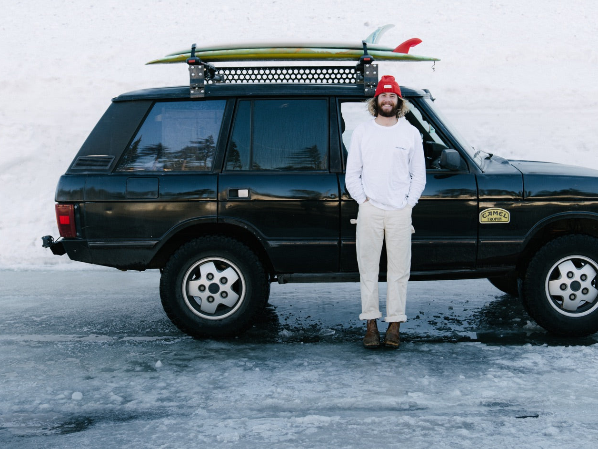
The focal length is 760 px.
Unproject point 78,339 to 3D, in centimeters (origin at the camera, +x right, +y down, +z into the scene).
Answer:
(-165, 87, 592)

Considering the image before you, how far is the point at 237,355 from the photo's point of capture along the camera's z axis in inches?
211

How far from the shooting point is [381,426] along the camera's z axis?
12.9ft

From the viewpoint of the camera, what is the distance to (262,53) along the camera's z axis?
19.0 feet

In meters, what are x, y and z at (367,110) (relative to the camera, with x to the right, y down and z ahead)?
(0.48, -0.81, 5.37)

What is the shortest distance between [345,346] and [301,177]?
1271 mm

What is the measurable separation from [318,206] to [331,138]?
20.4 inches

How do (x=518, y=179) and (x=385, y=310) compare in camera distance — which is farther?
(x=385, y=310)

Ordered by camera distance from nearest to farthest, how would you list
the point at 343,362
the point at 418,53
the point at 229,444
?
the point at 229,444
the point at 343,362
the point at 418,53

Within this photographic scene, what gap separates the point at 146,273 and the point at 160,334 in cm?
283

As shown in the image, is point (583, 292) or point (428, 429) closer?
point (428, 429)

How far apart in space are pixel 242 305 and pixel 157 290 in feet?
7.61

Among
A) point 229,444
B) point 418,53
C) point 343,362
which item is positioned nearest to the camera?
point 229,444

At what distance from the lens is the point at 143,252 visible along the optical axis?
18.8ft

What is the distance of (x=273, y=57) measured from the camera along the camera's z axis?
582cm

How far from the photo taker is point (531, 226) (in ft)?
18.2

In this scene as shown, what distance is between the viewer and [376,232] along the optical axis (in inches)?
211

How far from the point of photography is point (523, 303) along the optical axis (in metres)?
5.67

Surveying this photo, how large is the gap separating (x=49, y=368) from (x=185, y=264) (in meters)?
1.15

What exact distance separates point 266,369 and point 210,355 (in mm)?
568

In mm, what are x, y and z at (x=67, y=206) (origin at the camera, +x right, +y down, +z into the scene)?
(-1694, -131, 5775)

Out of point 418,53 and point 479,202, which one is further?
point 418,53

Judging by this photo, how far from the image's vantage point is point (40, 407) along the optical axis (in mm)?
4427
